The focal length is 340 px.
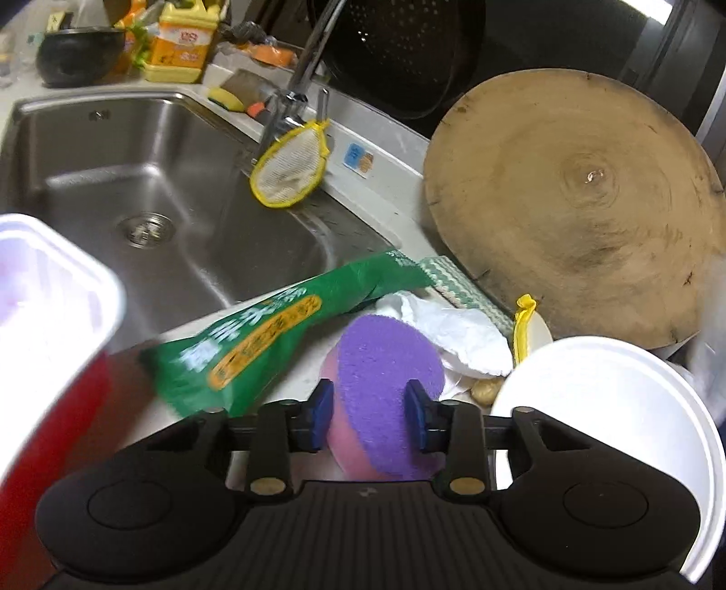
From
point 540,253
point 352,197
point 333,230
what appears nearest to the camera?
point 540,253

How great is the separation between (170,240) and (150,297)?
5.27 inches

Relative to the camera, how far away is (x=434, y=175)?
0.384 meters

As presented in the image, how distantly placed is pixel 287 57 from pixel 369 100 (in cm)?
24.2

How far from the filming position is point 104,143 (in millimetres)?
492

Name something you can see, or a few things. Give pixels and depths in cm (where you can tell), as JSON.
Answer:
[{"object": "purple-and-pink sponge", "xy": [386, 395], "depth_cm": 14.2}, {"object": "white bowl", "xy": [635, 408]}]

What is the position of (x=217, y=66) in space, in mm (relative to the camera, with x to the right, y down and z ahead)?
(-363, -577, 602)

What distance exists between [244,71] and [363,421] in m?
0.750

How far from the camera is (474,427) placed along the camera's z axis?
82 millimetres

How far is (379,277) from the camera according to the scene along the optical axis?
0.255m

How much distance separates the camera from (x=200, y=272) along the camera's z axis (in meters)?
0.490

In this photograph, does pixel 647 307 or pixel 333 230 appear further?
pixel 333 230

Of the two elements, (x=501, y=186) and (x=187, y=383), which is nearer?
(x=187, y=383)

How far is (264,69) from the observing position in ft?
1.788

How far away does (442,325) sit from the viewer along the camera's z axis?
24.6 centimetres

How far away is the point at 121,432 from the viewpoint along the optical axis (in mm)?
118

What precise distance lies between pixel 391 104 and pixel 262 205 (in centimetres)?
24.8

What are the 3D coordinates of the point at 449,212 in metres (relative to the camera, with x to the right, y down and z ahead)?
(0.093, -0.110, 0.375)
